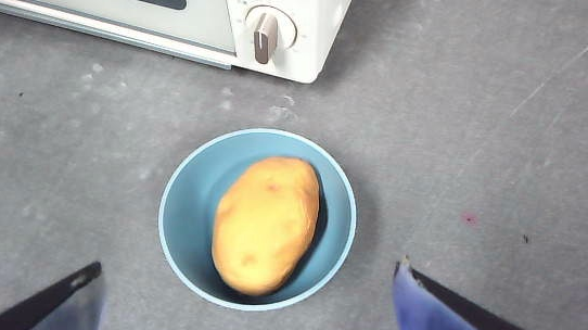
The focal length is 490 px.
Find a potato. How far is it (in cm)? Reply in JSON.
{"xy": [266, 215], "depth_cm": 29.8}
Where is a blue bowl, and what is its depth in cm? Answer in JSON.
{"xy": [203, 177], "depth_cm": 33.9}
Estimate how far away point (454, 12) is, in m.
0.43
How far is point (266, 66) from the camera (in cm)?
37.1
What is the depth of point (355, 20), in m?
0.43
